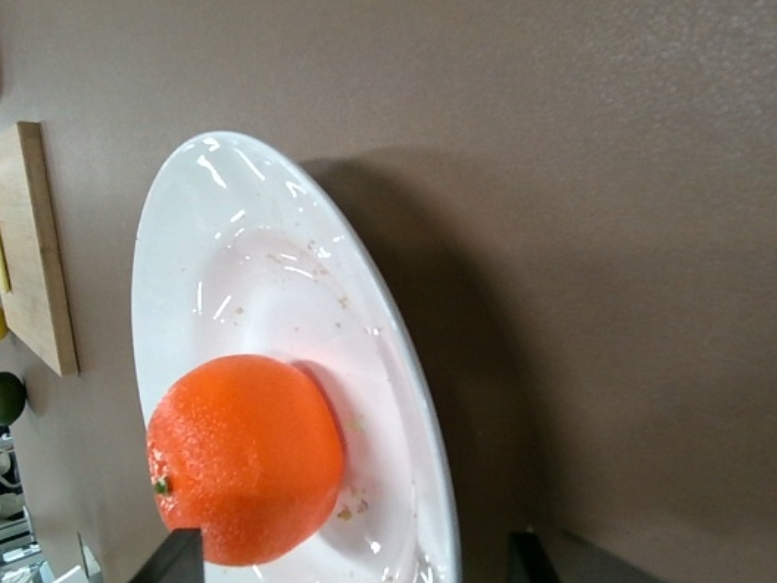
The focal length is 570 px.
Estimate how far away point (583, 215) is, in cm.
13.1
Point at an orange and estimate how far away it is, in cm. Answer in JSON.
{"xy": [243, 439], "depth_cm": 18.3}
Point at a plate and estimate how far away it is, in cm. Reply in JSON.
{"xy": [250, 265], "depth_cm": 22.8}
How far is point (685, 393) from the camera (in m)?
0.121
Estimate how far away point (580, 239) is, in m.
0.133
